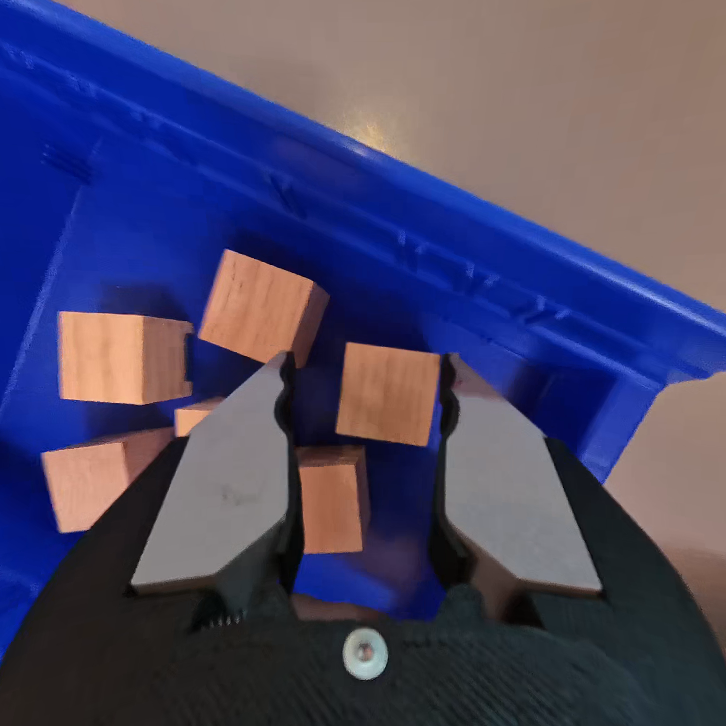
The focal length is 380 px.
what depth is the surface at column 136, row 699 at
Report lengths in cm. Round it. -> about 4 centimetres
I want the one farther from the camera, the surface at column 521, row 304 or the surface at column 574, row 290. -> the surface at column 521, row 304
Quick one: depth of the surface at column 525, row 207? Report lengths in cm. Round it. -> about 19 centimetres
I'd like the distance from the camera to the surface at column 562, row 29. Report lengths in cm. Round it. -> about 18 centimetres
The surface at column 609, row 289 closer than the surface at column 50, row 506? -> yes
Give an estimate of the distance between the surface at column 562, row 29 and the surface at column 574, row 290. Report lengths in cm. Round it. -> about 16 centimetres
